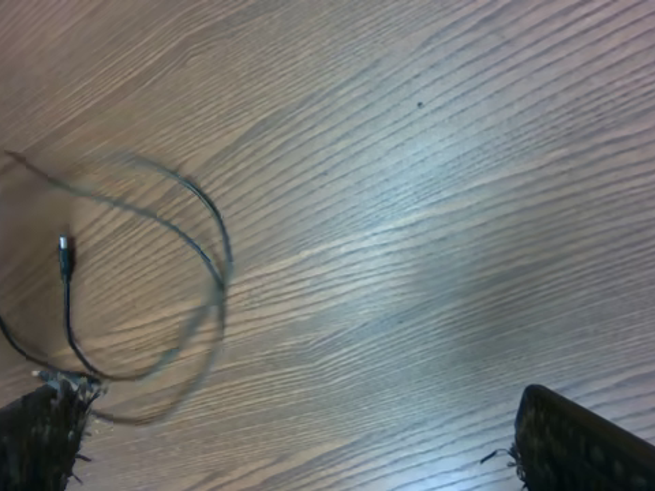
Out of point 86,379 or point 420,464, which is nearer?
point 420,464

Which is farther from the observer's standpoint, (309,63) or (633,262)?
(309,63)

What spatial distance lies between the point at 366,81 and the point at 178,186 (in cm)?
19.4

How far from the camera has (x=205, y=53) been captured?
39.0 centimetres

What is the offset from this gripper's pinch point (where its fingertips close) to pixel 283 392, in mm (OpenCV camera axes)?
(-35, 96, 299)

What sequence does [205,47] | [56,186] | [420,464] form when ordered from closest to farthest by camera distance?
[420,464] → [205,47] → [56,186]

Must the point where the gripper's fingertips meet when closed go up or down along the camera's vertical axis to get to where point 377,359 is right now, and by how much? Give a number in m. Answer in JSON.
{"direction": "down", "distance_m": 0.060}

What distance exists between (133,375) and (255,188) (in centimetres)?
22.9

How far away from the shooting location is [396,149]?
35.3 centimetres

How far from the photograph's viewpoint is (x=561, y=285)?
0.330m

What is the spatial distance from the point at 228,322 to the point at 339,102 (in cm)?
21.6

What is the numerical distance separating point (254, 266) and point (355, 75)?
182mm

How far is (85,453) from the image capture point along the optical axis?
18.07 inches

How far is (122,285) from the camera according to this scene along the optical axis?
431 millimetres

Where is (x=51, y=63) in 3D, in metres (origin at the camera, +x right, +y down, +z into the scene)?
(-0.284, -0.187, 0.436)

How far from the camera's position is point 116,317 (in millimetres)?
435

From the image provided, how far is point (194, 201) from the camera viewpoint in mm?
403

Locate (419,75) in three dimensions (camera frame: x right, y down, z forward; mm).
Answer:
(71, -131, 345)

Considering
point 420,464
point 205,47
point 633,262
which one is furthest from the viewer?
point 205,47

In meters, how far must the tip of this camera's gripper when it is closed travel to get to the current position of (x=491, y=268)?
0.279

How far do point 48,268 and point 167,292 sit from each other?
0.149 meters

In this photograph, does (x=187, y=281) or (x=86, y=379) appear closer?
(x=187, y=281)

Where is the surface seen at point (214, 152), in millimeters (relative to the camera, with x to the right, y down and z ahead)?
(-102, -84, 395)

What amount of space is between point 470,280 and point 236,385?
0.226 m

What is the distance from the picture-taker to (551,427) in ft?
0.281

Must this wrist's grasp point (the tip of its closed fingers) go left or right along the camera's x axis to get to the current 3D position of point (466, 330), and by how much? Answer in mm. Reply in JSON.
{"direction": "right", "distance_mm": 112}

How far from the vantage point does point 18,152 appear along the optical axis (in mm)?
455
